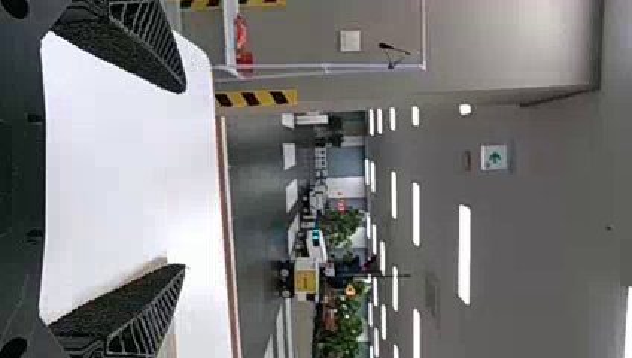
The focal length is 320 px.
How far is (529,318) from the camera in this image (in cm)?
285.7

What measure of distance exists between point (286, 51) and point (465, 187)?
3064mm

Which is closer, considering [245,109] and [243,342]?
[245,109]

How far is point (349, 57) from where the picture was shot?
2.06 m

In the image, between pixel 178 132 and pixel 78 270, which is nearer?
pixel 78 270

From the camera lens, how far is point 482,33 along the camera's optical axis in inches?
78.61

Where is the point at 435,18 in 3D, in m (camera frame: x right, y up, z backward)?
(0.748, 0.993, -2.002)

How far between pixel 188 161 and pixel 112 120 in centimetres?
17.3

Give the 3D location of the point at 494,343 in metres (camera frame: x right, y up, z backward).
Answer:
(1.953, -1.825, -3.510)

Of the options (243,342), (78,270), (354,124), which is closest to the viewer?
(78,270)

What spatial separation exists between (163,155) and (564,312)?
3.06 meters

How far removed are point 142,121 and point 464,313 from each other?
488.5cm

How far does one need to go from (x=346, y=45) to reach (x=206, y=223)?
1790 mm

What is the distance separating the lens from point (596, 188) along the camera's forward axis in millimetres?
2063

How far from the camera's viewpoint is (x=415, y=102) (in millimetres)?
2495

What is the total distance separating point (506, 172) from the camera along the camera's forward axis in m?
3.13

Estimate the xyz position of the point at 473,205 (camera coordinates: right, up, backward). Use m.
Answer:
(1.918, -0.335, -3.928)

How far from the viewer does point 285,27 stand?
207.0cm

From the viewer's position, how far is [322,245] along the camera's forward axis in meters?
7.75

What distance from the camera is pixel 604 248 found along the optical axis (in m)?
2.03

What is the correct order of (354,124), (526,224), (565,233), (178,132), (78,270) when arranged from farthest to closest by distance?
(354,124)
(526,224)
(565,233)
(178,132)
(78,270)

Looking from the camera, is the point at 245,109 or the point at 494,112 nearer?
the point at 245,109

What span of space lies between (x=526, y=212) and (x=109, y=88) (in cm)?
327.2
